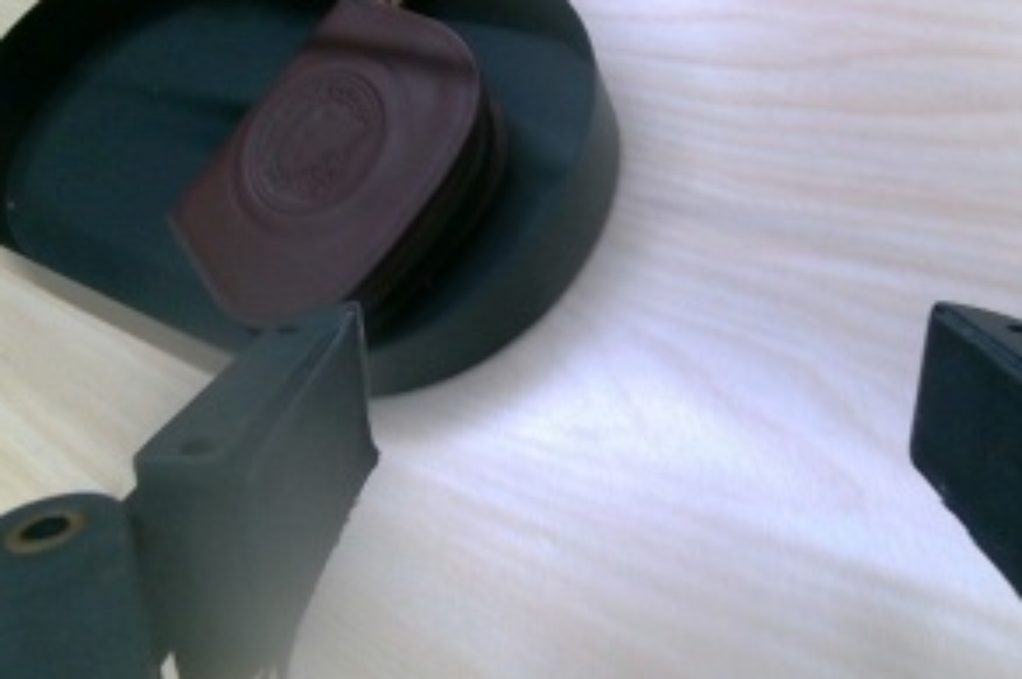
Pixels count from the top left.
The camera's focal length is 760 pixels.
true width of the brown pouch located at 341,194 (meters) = 0.104
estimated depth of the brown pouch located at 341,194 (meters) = 0.220
